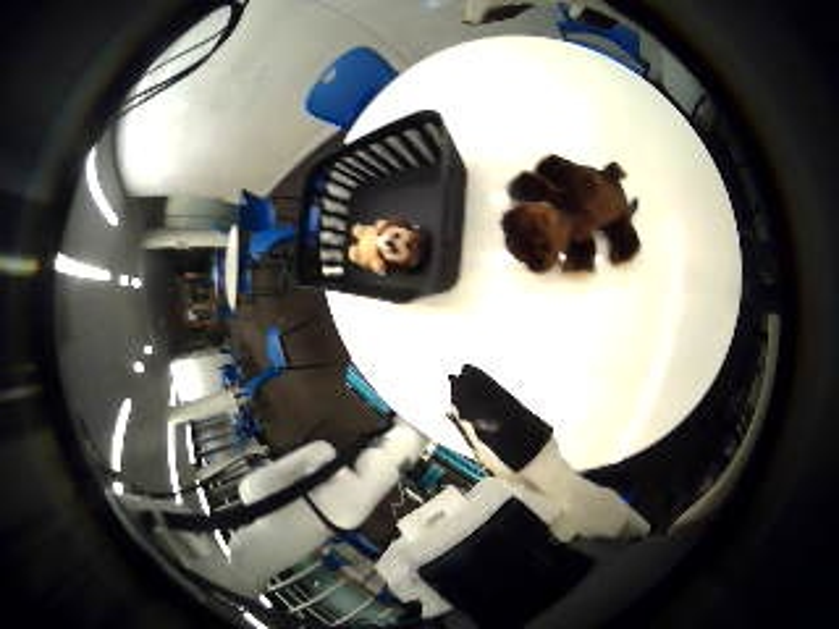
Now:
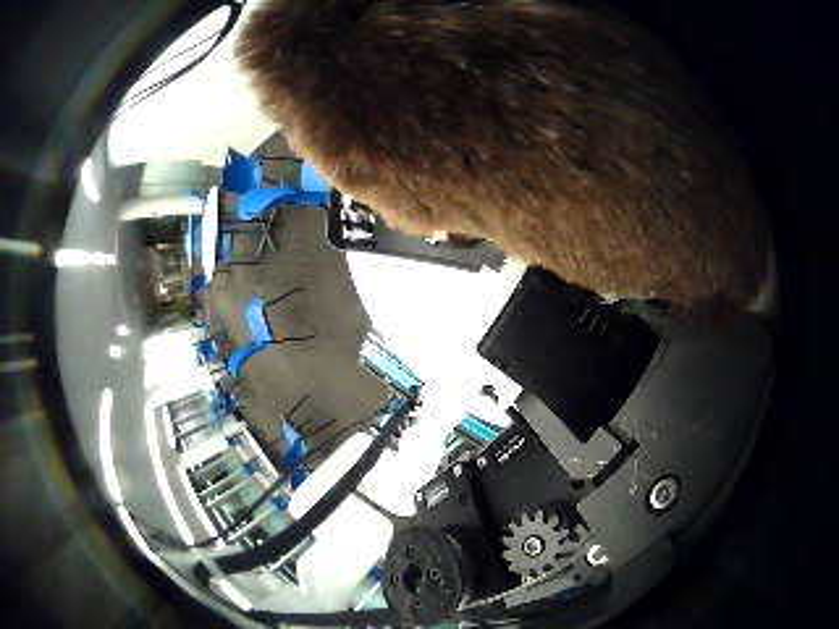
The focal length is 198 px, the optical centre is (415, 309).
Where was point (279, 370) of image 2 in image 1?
[297, 396]
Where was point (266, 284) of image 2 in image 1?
[285, 315]
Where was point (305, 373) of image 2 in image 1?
[322, 399]
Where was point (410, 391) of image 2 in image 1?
[389, 416]
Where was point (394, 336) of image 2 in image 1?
[364, 363]
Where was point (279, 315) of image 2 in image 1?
[298, 344]
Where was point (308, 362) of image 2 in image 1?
[324, 389]
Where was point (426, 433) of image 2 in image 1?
[381, 456]
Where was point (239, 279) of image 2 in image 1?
[262, 309]
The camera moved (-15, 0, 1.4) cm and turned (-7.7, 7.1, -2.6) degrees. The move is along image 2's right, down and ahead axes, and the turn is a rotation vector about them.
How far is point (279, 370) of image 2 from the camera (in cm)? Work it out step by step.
Match in image 1: (297, 396)
Lens distortion: too large to triangulate
Depth ≈ 252.5 cm
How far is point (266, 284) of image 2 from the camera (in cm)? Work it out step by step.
Match in image 1: (285, 315)
Lens distortion: too large to triangulate
Depth ≈ 227.9 cm
